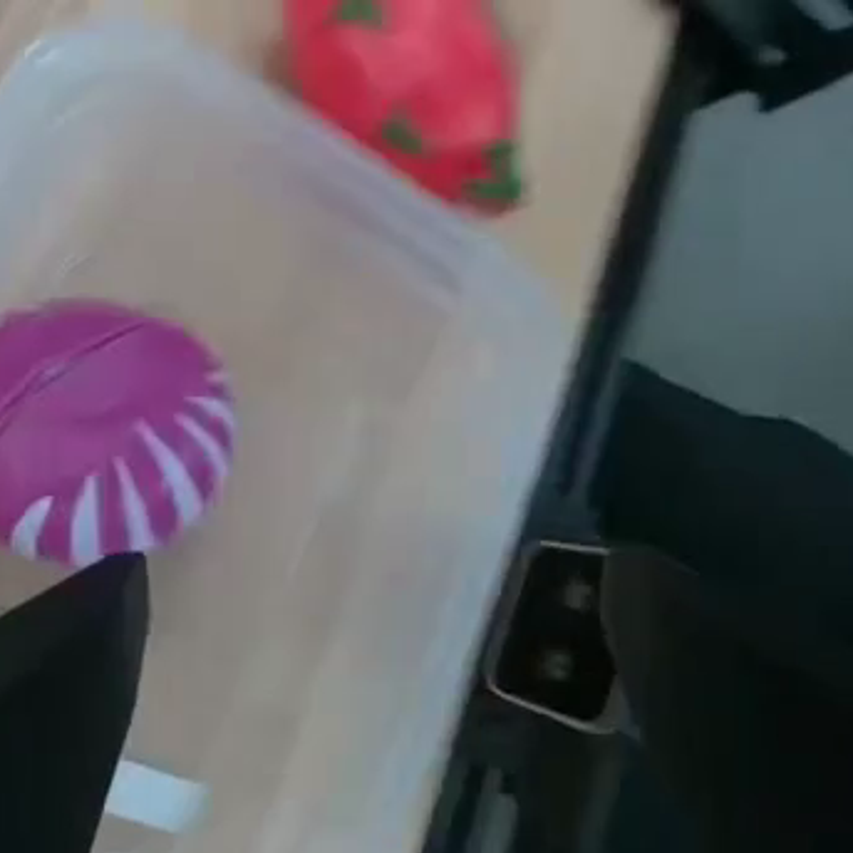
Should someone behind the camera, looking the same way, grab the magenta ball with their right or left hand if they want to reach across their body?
right
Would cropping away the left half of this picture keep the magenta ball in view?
no
